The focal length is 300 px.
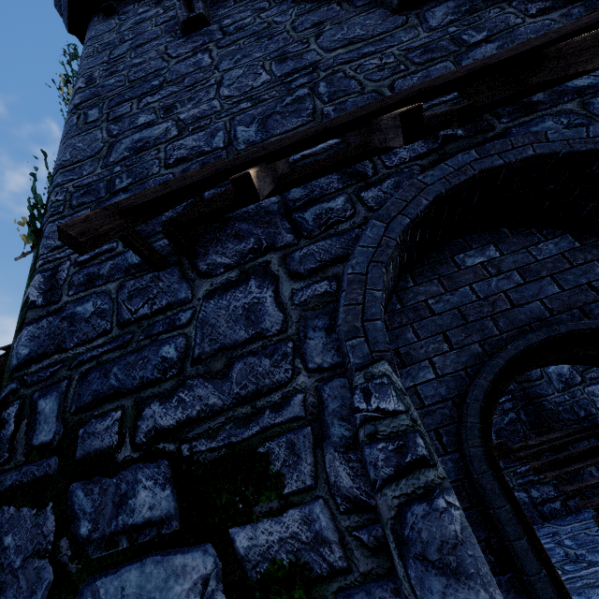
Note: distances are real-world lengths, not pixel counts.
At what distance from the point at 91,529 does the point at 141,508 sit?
0.37 meters

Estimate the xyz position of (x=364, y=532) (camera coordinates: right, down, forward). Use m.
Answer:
(0.36, 1.30, 1.68)

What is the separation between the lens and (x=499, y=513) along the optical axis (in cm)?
209

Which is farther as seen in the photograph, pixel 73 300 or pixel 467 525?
pixel 73 300

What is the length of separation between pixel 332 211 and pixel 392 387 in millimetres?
1691

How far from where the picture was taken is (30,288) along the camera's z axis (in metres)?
3.37

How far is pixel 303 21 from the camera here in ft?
15.8

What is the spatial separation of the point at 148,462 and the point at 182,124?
4.20 m

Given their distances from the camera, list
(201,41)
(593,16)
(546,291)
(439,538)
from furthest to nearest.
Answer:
1. (201,41)
2. (546,291)
3. (593,16)
4. (439,538)

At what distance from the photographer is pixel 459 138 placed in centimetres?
289

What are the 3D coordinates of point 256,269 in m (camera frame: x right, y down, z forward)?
(-0.39, -0.28, 2.71)

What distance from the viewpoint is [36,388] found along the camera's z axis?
2652mm

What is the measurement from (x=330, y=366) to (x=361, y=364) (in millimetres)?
231

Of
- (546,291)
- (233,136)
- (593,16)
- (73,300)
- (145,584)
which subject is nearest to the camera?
(145,584)

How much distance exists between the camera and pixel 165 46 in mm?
5660

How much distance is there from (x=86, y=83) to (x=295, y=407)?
726cm

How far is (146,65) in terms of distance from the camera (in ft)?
17.9

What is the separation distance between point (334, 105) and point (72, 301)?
3.64m

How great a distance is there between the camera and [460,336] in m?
2.83

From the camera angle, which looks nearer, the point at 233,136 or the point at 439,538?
the point at 439,538

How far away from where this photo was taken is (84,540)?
199cm

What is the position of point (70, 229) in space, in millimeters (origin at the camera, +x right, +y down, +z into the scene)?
(-1562, -476, 2045)

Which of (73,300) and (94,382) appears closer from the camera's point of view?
(94,382)
